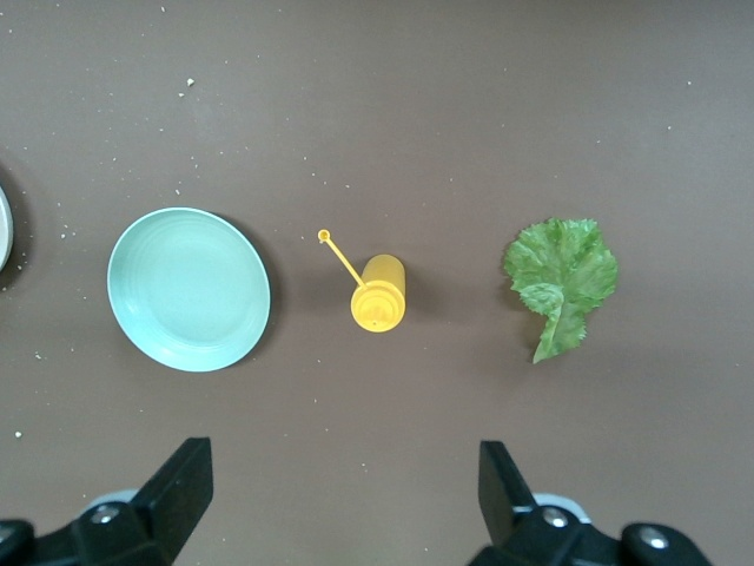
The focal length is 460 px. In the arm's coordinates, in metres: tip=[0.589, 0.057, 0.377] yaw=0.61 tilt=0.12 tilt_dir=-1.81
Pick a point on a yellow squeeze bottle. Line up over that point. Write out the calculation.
Yellow squeeze bottle: pixel (378, 301)
Where the gripper would land: (388, 303)
Error right in the picture ≈ -0.008 m
Error up in the picture ≈ 0.002 m
Picture right, in the arm's axes = (cos(yaw), sin(yaw)) = (cos(0.61), sin(0.61)) = (0.820, 0.573)
Picture up, in the arm's axes = (-sin(yaw), cos(yaw)) = (-0.573, 0.820)
Move = error right × picture right + error up × picture up = -0.008 × (0.820, 0.573) + 0.002 × (-0.573, 0.820) = (-0.008, -0.003) m
New position = tip + move = (0.589, 0.057) + (-0.008, -0.003) = (0.581, 0.054) m
Length of the move = √((-0.008)² + (-0.003)²) = 0.009 m
Already lined up (within 0.02 m)? 0.009 < 0.02, so yes
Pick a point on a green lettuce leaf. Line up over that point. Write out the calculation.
Green lettuce leaf: pixel (561, 268)
Where the gripper would land: (388, 303)
Error right in the picture ≈ 0.187 m
Error up in the picture ≈ 0.009 m
Picture right, in the arm's axes = (cos(yaw), sin(yaw)) = (cos(0.61), sin(0.61)) = (0.820, 0.573)
Picture up, in the arm's axes = (-sin(yaw), cos(yaw)) = (-0.573, 0.820)
Move = error right × picture right + error up × picture up = 0.187 × (0.820, 0.573) + 0.009 × (-0.573, 0.820) = (0.148, 0.115) m
New position = tip + move = (0.589, 0.057) + (0.148, 0.115) = (0.737, 0.172) m
Length of the move = √(0.148² + 0.115²) = 0.187 m
Already lined up (within 0.02 m)? 0.187 ≥ 0.02, so no
